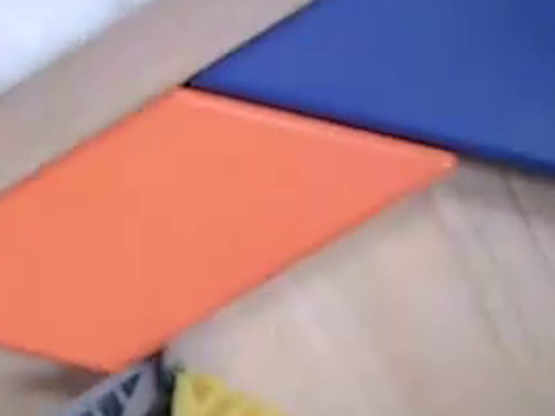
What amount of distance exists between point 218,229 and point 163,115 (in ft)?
0.051

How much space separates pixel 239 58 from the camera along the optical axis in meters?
0.116

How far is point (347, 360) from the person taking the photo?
0.412ft

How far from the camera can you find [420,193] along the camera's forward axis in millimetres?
125

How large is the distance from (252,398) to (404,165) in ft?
0.111

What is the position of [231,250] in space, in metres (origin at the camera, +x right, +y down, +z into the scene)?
(-0.006, 0.005, 0.117)

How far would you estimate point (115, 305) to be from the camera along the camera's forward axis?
0.382ft

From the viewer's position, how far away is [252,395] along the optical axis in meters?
0.125

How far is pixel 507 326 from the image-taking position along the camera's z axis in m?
0.127

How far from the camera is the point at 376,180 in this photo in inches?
4.63

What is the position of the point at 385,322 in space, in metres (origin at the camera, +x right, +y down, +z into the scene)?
(0.014, 0.015, 0.126)

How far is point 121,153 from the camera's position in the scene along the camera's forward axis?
11.5 centimetres

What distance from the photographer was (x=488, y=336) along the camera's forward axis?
0.417 feet

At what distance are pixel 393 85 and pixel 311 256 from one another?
0.080ft

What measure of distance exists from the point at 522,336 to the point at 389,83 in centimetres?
3.9

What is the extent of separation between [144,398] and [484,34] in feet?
0.198

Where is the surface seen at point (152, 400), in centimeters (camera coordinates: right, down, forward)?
(-1.5, 2.4, 11.6)
